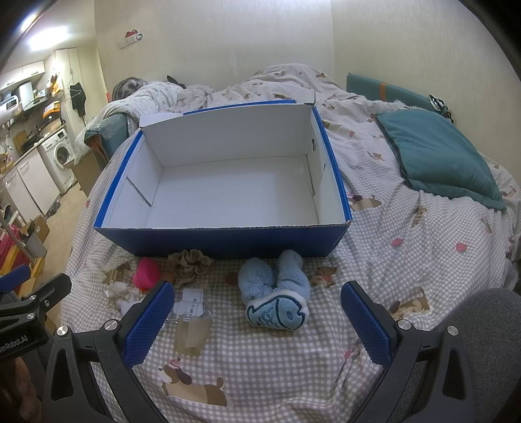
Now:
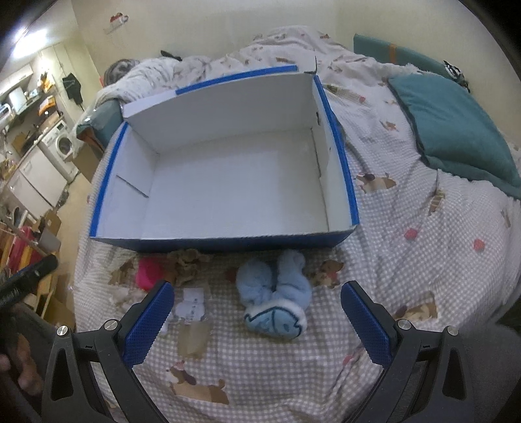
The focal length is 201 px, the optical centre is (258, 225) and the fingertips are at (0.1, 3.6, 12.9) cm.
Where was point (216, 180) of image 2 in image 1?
[218, 194]
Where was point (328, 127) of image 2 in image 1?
[323, 147]
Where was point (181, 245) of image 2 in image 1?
[188, 242]
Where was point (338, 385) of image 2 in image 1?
[342, 378]
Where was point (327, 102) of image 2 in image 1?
[323, 129]
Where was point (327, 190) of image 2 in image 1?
[320, 204]
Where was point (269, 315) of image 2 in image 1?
[272, 304]
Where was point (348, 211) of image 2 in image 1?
[341, 210]
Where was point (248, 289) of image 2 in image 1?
[250, 286]
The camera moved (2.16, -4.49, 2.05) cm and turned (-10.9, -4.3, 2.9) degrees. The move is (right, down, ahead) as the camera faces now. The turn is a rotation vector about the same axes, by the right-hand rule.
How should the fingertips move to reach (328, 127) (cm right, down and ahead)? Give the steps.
In image 1: (323, 147)
Lens distortion: too large to triangulate
Depth by eye ≈ 20.1 cm
Right of the camera ≈ 8.0 cm
Down from the camera ≈ -11.3 cm
Offset = (right, down, depth) - fingertips = (8.0, -11.3, 20.1) - (0.1, 3.6, 12.9) = (7.9, -14.9, 7.2) cm
Is that point where the fingertips would close? no
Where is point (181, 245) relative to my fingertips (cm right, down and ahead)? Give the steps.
In image 1: (188, 242)
Lens distortion: small
With the camera's turn undone = (188, 242) rotated by (10.9, 4.3, -2.9) degrees = (204, 207)
Shift in y = 207 - 245 = -38 px
Pixels from centre = 207 - 225 = -18 px
Depth = (focal length × move down - pixels from centre × move ahead) / shift = (201 × (-4.49) - (-18) × 2.05) / (-38) = (-902.49 - (-36.9)) / (-38) = -865.59 / (-38) = 22.8 cm
Right of the camera ≈ -9.3 cm
Down from the camera ≈ 2.4 cm
Offset = (right, down, depth) - fingertips = (-9.3, 2.4, 22.8) - (0.1, 3.6, 12.9) = (-9.4, -1.2, 9.9) cm
Is that point where the fingertips would close? no
